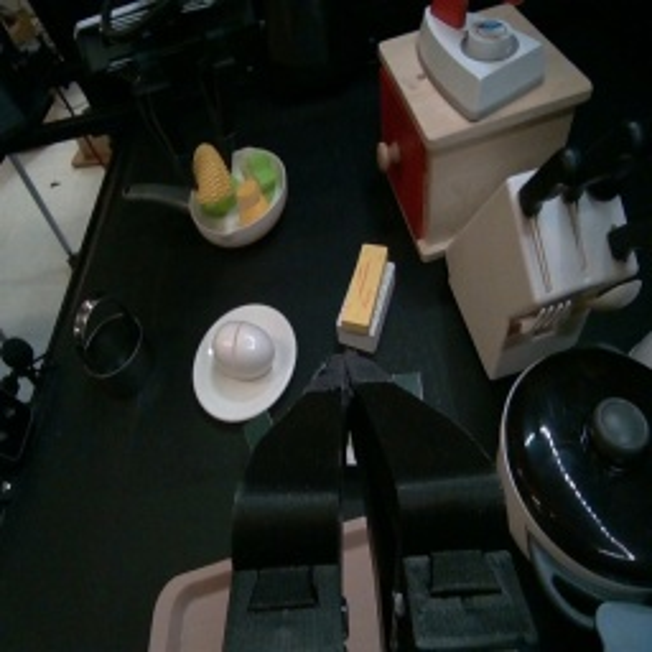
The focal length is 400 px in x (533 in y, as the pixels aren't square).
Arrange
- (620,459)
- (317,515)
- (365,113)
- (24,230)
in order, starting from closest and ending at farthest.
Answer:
(317,515)
(620,459)
(365,113)
(24,230)

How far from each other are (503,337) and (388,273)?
12.0 cm

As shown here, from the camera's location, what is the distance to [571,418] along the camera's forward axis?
0.811 ft

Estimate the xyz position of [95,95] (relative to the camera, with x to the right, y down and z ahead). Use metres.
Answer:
(-0.448, -0.331, 0.763)

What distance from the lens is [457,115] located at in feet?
1.107

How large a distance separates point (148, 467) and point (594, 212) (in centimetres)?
35.8

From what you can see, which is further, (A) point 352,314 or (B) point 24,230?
(B) point 24,230

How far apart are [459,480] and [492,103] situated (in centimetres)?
31.9

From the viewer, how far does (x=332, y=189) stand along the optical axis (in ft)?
1.616

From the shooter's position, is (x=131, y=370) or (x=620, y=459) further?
(x=131, y=370)

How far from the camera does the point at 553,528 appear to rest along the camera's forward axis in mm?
226

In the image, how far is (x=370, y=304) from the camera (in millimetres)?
352

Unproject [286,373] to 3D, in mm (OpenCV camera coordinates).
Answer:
(-37, 33, 358)

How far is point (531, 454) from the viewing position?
0.244 meters

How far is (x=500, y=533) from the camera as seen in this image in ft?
0.234

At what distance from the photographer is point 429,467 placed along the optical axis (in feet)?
0.255

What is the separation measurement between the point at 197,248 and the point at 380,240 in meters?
0.213

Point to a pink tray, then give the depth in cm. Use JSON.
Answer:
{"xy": [184, 612], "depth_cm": 27.7}
